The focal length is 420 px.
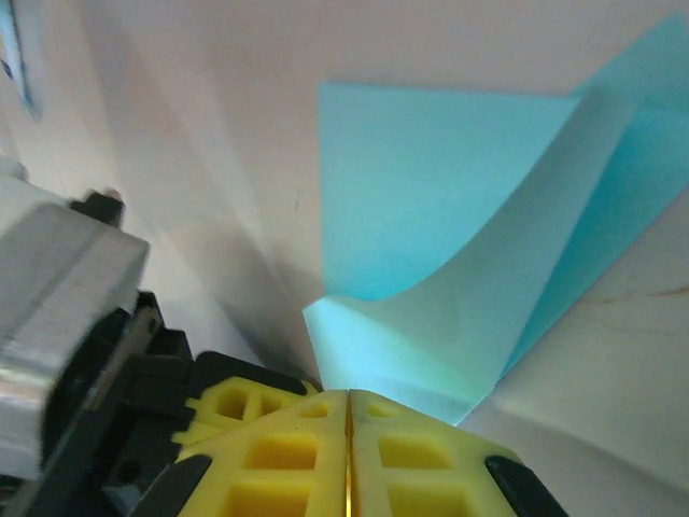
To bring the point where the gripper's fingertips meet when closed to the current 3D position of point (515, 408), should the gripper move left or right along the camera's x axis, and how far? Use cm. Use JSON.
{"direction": "right", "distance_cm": 3.8}

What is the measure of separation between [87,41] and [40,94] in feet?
0.526

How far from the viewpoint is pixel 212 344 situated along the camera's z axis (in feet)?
0.740

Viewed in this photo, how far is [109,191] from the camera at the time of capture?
0.923 feet

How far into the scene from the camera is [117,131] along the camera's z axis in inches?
9.16

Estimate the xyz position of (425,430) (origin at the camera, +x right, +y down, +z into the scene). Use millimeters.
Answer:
(14, 29, 72)

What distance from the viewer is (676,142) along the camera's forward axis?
6.1cm

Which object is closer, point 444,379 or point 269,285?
point 444,379

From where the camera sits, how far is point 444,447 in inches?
2.70

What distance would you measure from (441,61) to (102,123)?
233 millimetres

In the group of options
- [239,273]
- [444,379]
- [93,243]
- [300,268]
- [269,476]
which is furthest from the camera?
[239,273]

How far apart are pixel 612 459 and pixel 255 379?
0.101m

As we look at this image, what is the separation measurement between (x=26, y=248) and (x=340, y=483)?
0.224 ft

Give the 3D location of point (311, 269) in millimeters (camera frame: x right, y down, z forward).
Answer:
(-10, 4, 137)

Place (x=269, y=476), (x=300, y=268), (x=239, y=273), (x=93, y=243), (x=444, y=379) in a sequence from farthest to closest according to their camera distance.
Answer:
(x=239, y=273) → (x=300, y=268) → (x=444, y=379) → (x=93, y=243) → (x=269, y=476)

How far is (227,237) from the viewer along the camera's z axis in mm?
174

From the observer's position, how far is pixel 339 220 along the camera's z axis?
12.0cm

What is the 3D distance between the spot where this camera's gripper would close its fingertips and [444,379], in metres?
0.027

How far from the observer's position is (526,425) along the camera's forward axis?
0.095 metres

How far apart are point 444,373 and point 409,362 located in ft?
0.035

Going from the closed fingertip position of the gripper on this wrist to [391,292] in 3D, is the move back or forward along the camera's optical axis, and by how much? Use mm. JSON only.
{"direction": "forward", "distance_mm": 18}

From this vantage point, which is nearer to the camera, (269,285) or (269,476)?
(269,476)

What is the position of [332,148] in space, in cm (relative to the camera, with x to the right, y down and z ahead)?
(-0.3, -3.0, 11.3)

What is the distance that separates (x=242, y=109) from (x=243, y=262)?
6.0cm

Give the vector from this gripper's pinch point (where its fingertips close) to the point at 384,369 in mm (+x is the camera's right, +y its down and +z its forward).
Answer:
(11, -2, 27)

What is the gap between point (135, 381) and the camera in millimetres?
129
